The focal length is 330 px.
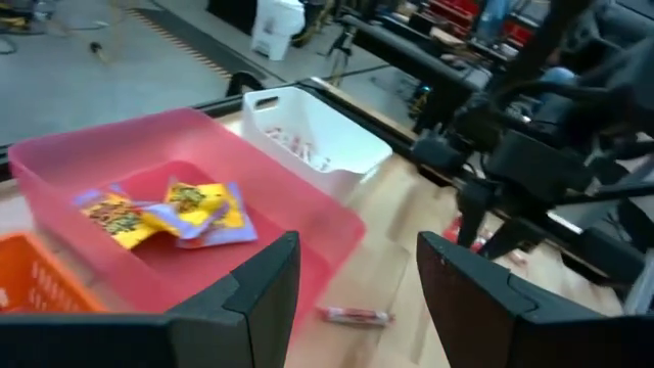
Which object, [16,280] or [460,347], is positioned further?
[16,280]

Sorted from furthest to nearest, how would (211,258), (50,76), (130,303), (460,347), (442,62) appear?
1. (50,76)
2. (442,62)
3. (211,258)
4. (130,303)
5. (460,347)

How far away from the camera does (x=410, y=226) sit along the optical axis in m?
0.496

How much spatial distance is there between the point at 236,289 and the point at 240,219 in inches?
11.84

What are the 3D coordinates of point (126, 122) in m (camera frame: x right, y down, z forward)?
(-0.202, -0.065, 0.326)

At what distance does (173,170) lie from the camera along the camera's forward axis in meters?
0.391

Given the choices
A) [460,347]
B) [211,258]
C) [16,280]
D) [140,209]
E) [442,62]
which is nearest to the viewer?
[460,347]

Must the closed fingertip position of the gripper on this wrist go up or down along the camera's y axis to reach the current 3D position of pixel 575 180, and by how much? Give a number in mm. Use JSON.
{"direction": "up", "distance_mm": 24}

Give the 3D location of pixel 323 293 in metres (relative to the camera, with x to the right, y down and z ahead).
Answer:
(-0.007, 0.108, 0.336)

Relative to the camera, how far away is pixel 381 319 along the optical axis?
334mm

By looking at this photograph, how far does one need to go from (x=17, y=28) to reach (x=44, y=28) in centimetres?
16.3

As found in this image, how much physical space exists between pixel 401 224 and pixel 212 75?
2.717 m

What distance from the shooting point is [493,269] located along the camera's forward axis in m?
0.077

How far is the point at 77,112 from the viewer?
5.763ft

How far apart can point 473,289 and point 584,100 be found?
9.53 inches

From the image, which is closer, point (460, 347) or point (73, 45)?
point (460, 347)

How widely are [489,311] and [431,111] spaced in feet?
3.248

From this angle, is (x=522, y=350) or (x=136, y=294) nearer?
(x=522, y=350)

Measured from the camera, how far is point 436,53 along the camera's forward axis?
104.6 cm

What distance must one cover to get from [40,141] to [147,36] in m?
3.246

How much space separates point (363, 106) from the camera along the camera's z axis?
2.636ft

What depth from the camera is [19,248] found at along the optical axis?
8.11 inches

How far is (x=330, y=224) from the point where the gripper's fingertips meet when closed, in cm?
25.2

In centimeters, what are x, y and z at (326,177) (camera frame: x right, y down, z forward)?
(-0.4, -1.2, 39.8)

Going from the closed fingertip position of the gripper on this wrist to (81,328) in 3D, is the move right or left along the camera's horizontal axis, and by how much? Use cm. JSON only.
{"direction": "left", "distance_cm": 3.7}

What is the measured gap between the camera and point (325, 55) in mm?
4557

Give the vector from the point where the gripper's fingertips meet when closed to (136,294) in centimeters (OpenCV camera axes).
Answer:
(-15.0, 5.9, 12.8)
